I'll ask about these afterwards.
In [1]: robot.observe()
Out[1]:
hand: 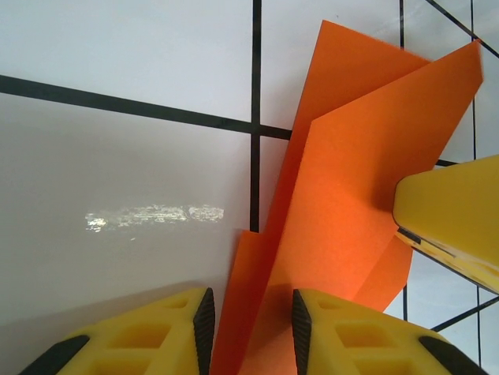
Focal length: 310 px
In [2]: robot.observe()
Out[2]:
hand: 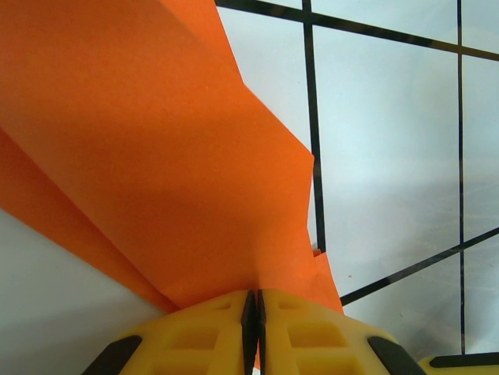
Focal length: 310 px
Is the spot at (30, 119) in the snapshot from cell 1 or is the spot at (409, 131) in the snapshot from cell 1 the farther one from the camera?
The more distant is the spot at (409, 131) in the snapshot from cell 1.
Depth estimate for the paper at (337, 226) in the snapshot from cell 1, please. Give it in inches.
It's about 3.9 inches away.
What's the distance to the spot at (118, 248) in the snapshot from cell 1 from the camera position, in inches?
Looks like 3.2 inches.
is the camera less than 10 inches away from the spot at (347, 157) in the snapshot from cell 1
yes
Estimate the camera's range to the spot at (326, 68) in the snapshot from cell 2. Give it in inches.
About 4.2 inches.
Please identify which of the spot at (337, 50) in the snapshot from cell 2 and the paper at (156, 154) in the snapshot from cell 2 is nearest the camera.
Closer: the paper at (156, 154) in the snapshot from cell 2
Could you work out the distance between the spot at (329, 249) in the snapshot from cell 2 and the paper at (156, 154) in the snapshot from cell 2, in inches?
Estimated: 2.8 inches.
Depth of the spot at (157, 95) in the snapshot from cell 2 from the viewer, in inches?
I'd estimate 2.8 inches.
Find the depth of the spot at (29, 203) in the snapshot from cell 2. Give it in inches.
That's 2.5 inches.
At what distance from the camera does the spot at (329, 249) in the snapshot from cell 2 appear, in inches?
About 4.4 inches from the camera.
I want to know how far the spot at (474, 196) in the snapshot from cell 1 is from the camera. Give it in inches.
It's 3.2 inches away.
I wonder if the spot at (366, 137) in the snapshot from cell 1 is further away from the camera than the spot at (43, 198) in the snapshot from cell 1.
yes
